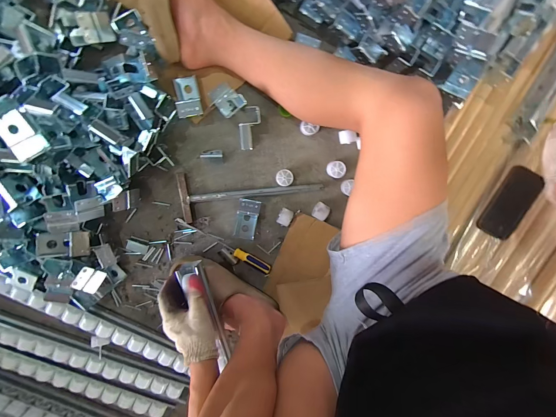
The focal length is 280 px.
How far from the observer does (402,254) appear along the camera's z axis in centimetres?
45.1

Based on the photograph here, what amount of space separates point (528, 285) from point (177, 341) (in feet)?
2.259

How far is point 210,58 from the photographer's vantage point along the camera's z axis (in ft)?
1.686

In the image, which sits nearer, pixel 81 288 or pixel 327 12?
pixel 327 12

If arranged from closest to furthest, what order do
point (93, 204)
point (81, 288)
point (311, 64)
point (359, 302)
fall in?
point (359, 302)
point (311, 64)
point (93, 204)
point (81, 288)

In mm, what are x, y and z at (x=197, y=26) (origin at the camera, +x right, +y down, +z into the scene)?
(-139, -312, 476)

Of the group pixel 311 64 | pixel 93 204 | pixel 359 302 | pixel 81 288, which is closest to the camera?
pixel 359 302

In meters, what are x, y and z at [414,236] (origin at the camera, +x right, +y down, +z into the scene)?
(0.220, 0.046, 0.445)

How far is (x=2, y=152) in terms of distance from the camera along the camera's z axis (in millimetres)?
433

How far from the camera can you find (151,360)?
0.612 meters

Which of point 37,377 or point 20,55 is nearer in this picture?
point 20,55

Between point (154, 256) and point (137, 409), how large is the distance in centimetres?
36.1

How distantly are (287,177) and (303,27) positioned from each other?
300 mm

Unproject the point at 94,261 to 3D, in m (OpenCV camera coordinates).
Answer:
(-0.386, 0.113, 0.578)

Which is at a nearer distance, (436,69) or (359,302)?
(359,302)

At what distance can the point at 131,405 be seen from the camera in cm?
62.9

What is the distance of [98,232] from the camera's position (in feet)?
1.805

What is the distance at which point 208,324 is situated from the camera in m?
0.458

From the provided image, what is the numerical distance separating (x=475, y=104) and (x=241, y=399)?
68.8 cm

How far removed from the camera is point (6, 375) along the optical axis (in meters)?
0.612

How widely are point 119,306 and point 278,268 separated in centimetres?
37.1

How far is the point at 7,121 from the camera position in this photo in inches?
17.61

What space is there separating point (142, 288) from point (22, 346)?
28.0 cm
